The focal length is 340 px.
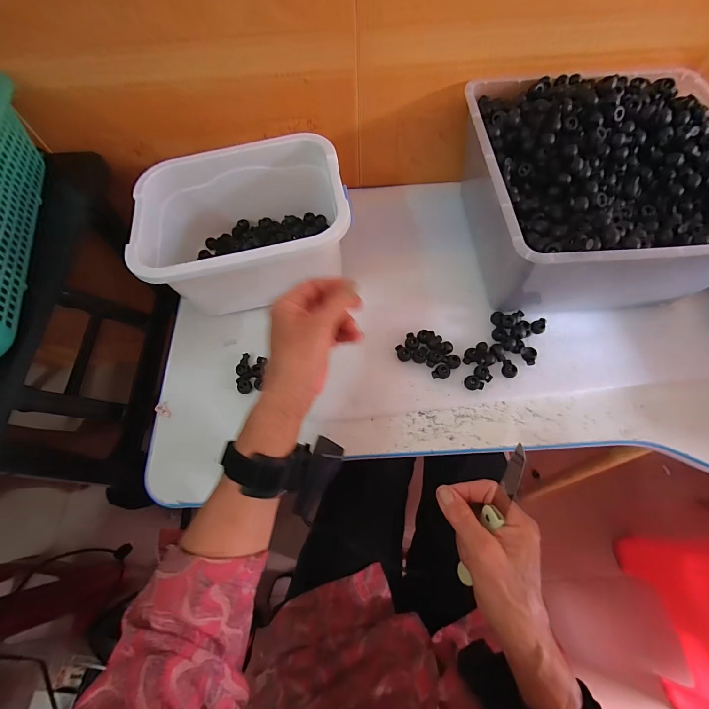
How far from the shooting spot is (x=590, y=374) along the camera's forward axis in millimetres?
424

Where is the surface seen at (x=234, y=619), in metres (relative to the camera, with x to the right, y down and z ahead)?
(-0.099, 0.219, 0.279)

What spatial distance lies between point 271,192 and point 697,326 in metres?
0.595

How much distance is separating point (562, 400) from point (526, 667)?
10.62 inches

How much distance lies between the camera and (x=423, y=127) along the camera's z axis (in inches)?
19.52

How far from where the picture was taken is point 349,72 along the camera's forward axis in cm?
43.1

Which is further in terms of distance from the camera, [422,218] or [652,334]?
[422,218]

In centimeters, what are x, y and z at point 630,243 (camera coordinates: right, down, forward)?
(25.8, -10.3, 31.5)

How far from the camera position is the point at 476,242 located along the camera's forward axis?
50.3 centimetres

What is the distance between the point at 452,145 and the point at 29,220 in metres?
0.569

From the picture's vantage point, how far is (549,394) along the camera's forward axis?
1.367 ft

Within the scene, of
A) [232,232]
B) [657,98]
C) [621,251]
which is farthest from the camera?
[232,232]

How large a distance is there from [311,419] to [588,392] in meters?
0.342

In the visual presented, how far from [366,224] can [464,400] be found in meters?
0.330

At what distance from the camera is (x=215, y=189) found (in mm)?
474

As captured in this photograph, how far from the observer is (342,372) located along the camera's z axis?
411 mm

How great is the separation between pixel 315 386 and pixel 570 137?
0.392 metres

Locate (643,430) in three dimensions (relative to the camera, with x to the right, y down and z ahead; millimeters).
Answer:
(336, 89, 393)

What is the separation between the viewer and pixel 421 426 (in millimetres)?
402

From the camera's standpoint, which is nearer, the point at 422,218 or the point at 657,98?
the point at 657,98

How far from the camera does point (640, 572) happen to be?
839 mm

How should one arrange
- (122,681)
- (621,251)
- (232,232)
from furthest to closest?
(232,232)
(621,251)
(122,681)

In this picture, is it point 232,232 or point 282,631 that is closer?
point 282,631
